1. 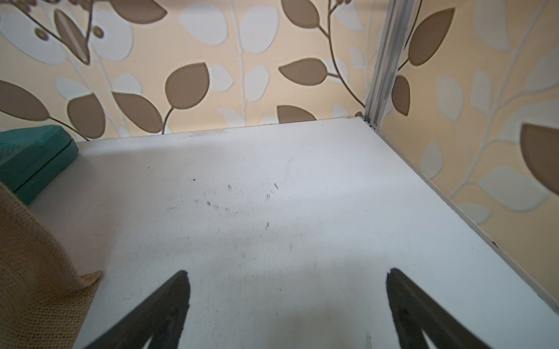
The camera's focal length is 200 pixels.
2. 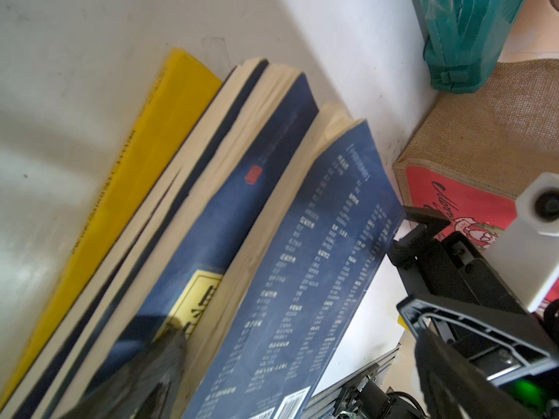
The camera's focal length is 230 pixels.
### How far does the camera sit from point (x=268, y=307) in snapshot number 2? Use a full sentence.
The distance between the camera and point (x=268, y=307) in snapshot number 2 comes out to 4.2 inches.

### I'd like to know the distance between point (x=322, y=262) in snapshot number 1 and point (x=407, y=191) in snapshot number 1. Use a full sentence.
The vector from point (x=322, y=262) in snapshot number 1 to point (x=407, y=191) in snapshot number 1 has a length of 6.7 inches.

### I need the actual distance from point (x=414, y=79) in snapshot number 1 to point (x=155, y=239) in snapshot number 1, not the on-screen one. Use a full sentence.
Going straight from point (x=414, y=79) in snapshot number 1 to point (x=155, y=239) in snapshot number 1 covers 19.5 inches.

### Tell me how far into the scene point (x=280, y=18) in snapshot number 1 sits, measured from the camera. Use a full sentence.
Point (x=280, y=18) in snapshot number 1 appears at a camera distance of 14.4 inches.

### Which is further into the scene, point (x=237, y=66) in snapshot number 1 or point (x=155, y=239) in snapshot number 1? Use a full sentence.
Between point (x=237, y=66) in snapshot number 1 and point (x=155, y=239) in snapshot number 1, the greater distance from the camera belongs to point (x=237, y=66) in snapshot number 1.

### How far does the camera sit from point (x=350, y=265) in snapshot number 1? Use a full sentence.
Point (x=350, y=265) in snapshot number 1 lies at roughly 8.1 inches from the camera.

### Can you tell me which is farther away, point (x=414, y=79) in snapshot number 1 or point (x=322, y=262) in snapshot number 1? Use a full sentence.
Comparing how far point (x=414, y=79) in snapshot number 1 and point (x=322, y=262) in snapshot number 1 are from the camera, the farther is point (x=414, y=79) in snapshot number 1.

